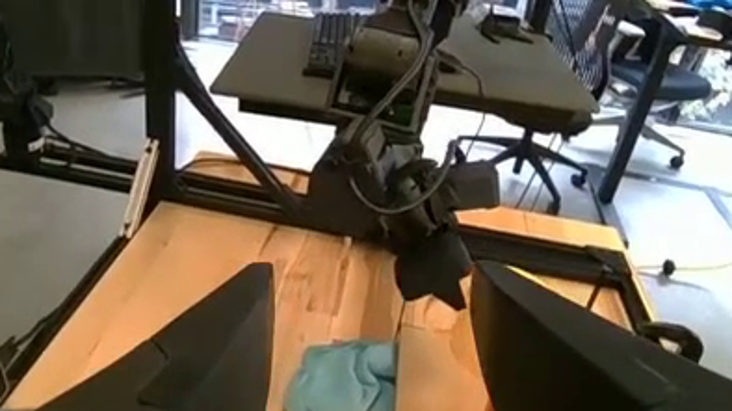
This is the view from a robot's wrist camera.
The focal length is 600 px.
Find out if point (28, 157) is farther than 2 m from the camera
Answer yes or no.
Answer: no
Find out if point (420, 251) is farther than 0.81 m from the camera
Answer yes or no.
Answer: no
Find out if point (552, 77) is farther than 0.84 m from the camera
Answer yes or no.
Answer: yes
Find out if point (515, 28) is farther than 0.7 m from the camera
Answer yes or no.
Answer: yes
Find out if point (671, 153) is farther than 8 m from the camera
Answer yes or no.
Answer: no
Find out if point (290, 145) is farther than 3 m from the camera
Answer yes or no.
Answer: no
